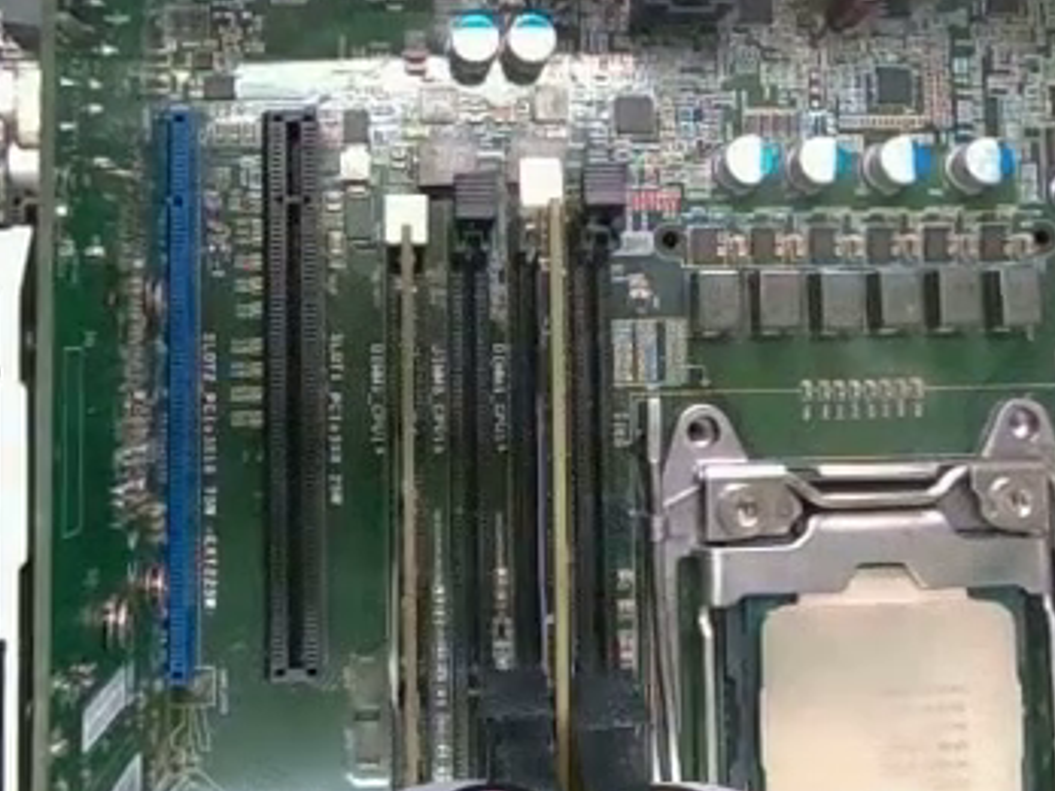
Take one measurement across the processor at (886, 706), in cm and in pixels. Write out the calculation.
True size: about 4.3 cm
Edges: (760, 714), (1021, 699)
Size in pixels = sqrt((1021 - 760)^2 + (714 - 699)^2) = 261 px
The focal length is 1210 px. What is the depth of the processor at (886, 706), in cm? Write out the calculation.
Distance = focal length * true size / size in pixels = 1210 * 4.3 / 261 = 19.9 cm
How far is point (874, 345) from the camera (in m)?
0.21
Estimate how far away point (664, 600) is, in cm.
19.4
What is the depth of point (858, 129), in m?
0.21
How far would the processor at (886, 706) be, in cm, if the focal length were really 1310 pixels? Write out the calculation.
Distance = focal length * true size / size in pixels = 1310 * 4.3 / 261 = 21.6 cm
